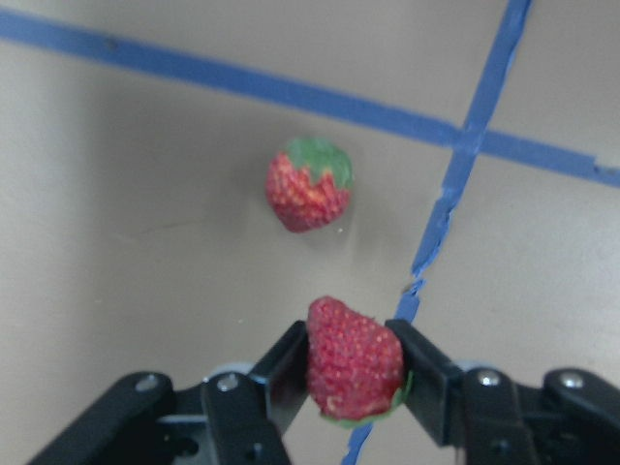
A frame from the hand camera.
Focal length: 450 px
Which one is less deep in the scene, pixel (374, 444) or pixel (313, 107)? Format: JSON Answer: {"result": "pixel (313, 107)"}
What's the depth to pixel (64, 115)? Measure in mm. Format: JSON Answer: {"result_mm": 162}
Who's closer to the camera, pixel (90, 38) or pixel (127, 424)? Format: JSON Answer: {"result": "pixel (127, 424)"}
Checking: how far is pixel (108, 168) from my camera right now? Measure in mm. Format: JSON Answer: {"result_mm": 170}
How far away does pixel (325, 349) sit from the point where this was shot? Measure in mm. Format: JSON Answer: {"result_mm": 124}
